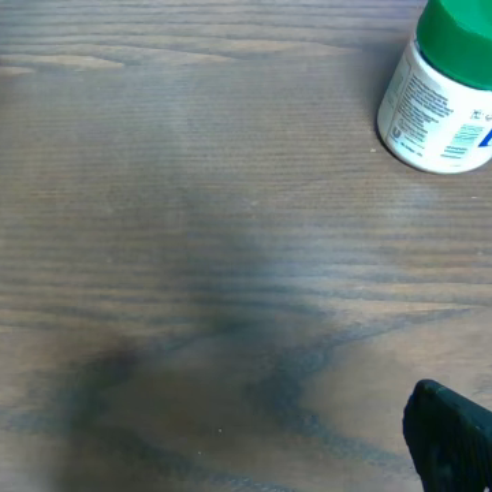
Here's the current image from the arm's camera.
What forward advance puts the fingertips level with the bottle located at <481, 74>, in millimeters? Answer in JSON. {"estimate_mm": 130}
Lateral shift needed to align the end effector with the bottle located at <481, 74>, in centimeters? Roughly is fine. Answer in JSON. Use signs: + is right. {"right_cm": 12}
